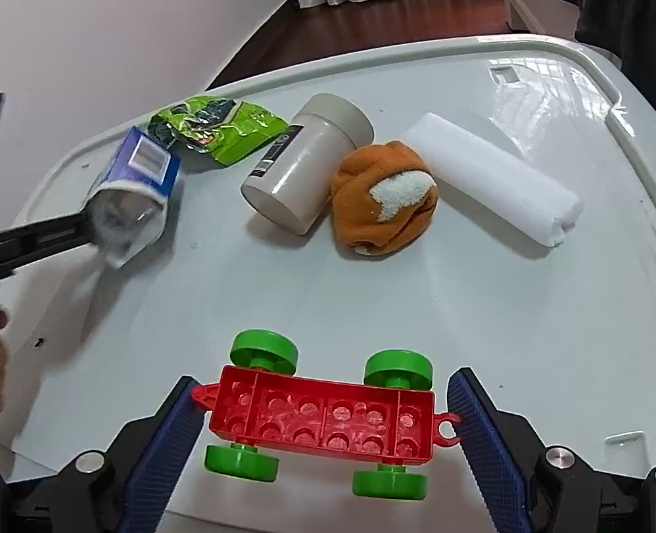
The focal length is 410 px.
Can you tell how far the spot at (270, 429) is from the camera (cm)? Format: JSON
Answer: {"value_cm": 9.9}
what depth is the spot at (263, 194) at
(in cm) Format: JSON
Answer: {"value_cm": 21.3}
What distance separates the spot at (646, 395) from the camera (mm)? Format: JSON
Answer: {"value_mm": 120}
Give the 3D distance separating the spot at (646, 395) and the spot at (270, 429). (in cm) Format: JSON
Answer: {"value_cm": 14.6}
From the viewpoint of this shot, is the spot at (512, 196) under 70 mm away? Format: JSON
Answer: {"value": false}
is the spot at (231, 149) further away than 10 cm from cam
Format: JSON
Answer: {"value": true}
